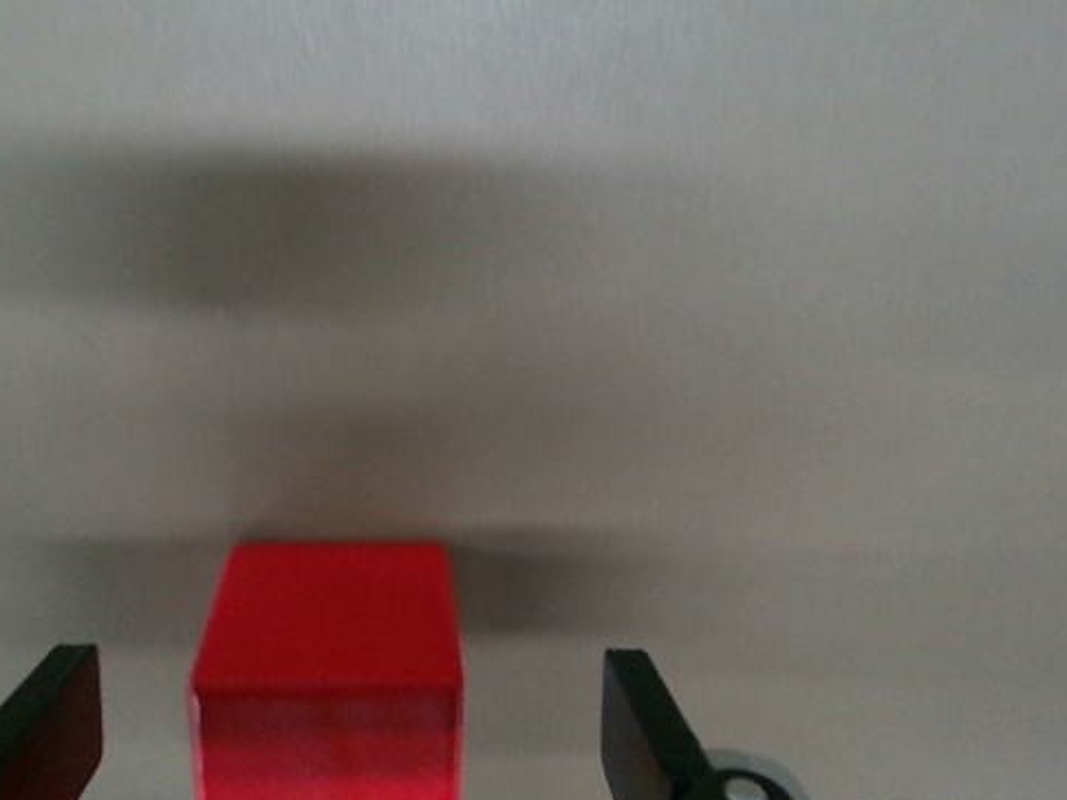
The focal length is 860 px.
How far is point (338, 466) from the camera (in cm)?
18.4
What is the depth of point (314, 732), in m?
0.140
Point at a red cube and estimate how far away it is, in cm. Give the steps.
Pixel: (327, 686)
Edge pixels: (188, 703), (461, 703)
Span in the image = 461 - 188 = 273 px
Actual span ≈ 4.5 cm
Distance from the camera = focal length · actual span / span in the image = 860 · 4.5 / 273 = 14.2 cm
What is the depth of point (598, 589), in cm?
19.6
